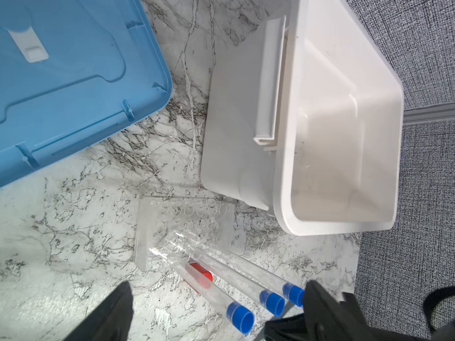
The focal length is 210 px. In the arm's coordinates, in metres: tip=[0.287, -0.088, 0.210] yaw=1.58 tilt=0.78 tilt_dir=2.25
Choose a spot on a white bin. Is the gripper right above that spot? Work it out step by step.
White bin: pixel (301, 153)
Going straight down, the gripper lands at: (108, 214)
Offset right in the picture ≈ 0.398 m
Offset up in the picture ≈ 0.081 m
Picture right, in the arm's axes = (cos(yaw), sin(yaw)) = (cos(1.58), sin(1.58)) = (-0.009, 1.000)
Picture up, in the arm's axes = (-sin(yaw), cos(yaw)) = (-1.000, -0.009)
Move = offset right × picture right + offset up × picture up = 0.398 × (-0.009, 1.000) + 0.081 × (-1.000, -0.009) = (-0.085, 0.397) m
New position = tip + move = (0.287, -0.088) + (-0.085, 0.397) = (0.202, 0.309) m
Distance to move = √((-0.085)² + 0.397²) = 0.406 m
Lined up (within 0.02 m)? 0.406 ≥ 0.02, so no
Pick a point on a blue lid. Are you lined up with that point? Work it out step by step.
Blue lid: pixel (241, 317)
Going straight down, the gripper lands at: (108, 214)
Offset right in the picture ≈ 0.058 m
Offset up in the picture ≈ -0.056 m
Picture right, in the arm's axes = (cos(yaw), sin(yaw)) = (cos(1.58), sin(1.58)) = (-0.009, 1.000)
Picture up, in the arm's axes = (-sin(yaw), cos(yaw)) = (-1.000, -0.009)
Move = offset right × picture right + offset up × picture up = 0.058 × (-0.009, 1.000) + (-0.056) × (-1.000, -0.009) = (0.055, 0.059) m
New position = tip + move = (0.287, -0.088) + (0.055, 0.059) = (0.342, -0.029) m
Distance to move = √(0.055² + 0.059²) = 0.081 m
Lined up (within 0.02 m)? 0.081 ≥ 0.02, so no
